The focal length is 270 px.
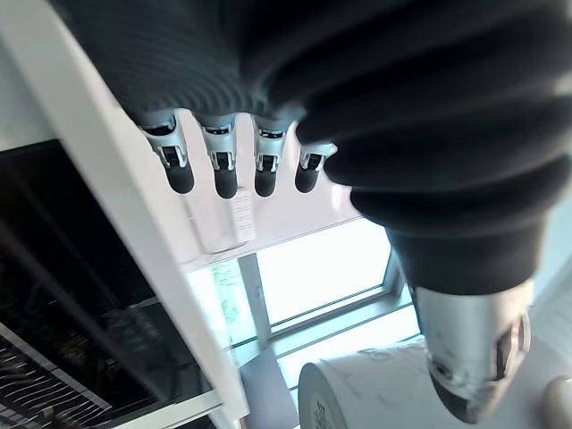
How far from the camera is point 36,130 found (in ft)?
0.776

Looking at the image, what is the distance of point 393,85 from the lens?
52 mm

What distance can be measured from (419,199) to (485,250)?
0.062 feet

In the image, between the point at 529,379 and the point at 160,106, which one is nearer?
the point at 160,106

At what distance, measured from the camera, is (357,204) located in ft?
0.248

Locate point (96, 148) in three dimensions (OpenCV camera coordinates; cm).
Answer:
(-16.9, -6.3, 23.4)

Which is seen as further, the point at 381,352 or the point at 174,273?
the point at 174,273

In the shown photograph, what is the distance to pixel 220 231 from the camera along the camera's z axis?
77.0cm

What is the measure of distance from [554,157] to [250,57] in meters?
0.066

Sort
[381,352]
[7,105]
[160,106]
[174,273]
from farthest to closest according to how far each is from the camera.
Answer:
[174,273] > [7,105] > [381,352] > [160,106]

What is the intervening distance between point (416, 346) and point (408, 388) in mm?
22

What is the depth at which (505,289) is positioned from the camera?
0.215 feet

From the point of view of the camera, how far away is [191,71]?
6.6 cm

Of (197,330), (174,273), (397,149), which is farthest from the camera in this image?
(197,330)

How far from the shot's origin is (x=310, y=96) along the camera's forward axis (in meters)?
0.061

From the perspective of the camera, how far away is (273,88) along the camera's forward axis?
0.210ft

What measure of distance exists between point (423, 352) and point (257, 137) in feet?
0.425

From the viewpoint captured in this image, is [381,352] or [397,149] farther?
[381,352]

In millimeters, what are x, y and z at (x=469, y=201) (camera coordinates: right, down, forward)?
(36, -4, 56)

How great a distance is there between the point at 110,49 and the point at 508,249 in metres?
0.102

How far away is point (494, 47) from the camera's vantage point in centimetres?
4.4

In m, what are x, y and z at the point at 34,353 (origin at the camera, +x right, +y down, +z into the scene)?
(-0.416, 0.211, 0.430)
